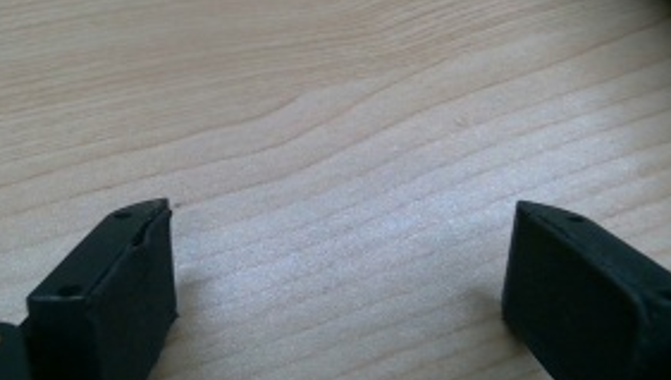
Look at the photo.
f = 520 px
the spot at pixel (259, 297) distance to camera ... 10.7 cm
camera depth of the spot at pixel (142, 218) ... 8.1 cm
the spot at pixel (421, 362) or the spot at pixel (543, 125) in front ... The spot at pixel (421, 362)
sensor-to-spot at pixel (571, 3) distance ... 16.1 cm
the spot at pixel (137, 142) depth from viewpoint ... 12.5 cm
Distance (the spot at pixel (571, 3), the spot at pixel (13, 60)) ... 16.1 cm
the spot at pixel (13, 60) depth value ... 13.5 cm
